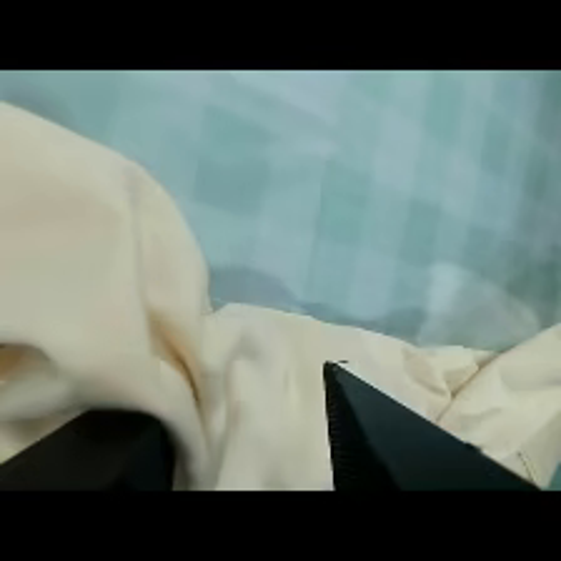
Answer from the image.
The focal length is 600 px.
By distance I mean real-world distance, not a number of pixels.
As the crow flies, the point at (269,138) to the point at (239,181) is 0.03 m.
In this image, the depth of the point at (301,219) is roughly 0.29 m.
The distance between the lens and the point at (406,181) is 0.35 m.
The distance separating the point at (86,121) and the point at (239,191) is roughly 0.07 m.
